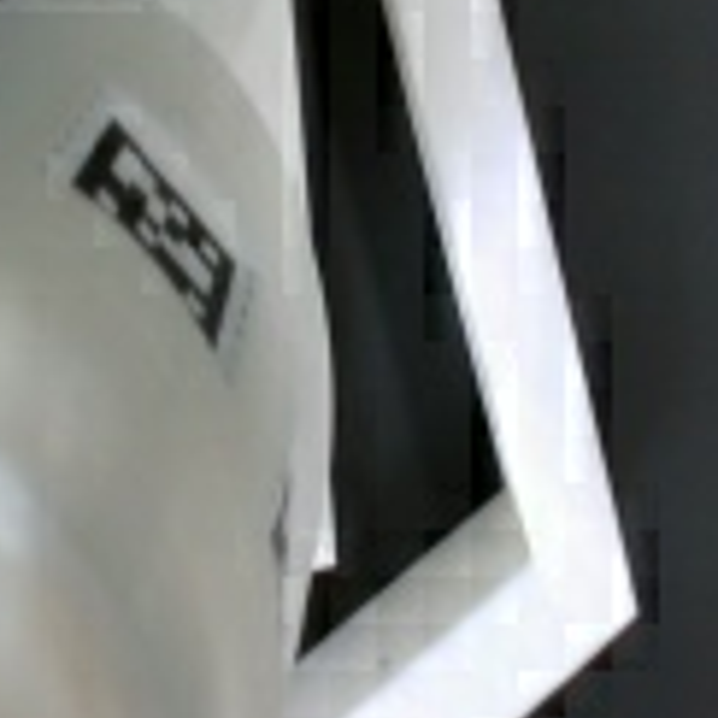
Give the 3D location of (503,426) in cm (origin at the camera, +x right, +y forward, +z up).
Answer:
(3.4, 21.7, -0.9)

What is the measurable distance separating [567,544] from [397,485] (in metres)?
0.047

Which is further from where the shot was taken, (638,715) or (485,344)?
(638,715)

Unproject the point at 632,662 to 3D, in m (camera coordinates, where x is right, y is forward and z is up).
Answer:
(0.078, 0.260, -0.048)

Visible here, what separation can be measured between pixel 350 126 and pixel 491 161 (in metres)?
0.042

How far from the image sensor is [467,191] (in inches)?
8.12

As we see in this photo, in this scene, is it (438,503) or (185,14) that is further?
(438,503)

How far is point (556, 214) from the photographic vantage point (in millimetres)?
240

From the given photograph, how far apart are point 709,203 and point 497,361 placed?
0.234 ft

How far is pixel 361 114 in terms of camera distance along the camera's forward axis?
232 millimetres

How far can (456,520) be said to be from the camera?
248 millimetres

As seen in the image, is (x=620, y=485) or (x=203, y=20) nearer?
(x=203, y=20)

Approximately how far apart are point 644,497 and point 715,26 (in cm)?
7.2

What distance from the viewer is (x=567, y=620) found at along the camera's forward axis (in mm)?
226

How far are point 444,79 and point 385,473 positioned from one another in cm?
6.8

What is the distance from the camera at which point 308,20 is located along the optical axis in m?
0.228

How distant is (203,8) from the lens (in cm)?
21.0

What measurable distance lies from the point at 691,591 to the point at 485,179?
0.103 meters

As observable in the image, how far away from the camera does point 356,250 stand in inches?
9.32

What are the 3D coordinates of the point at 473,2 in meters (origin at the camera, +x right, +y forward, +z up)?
(0.025, 0.200, 0.043)

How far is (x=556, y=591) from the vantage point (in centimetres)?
22.4
